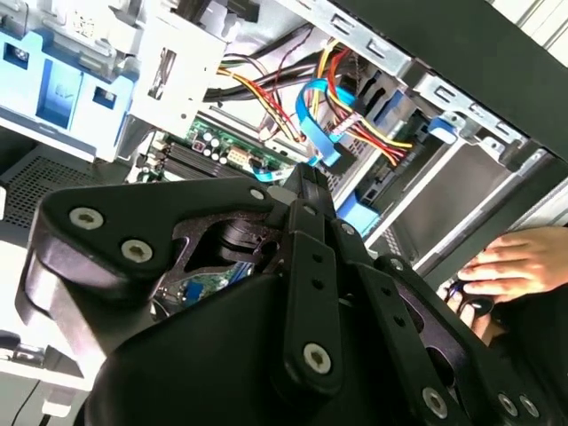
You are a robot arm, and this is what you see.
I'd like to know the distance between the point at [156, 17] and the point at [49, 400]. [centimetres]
I get 47 cm.
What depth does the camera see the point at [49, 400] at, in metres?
Looks like 0.42 m.
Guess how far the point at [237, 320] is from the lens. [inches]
3 in or so.
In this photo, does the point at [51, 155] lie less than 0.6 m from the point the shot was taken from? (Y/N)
Y
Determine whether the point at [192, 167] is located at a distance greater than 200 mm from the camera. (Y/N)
Y
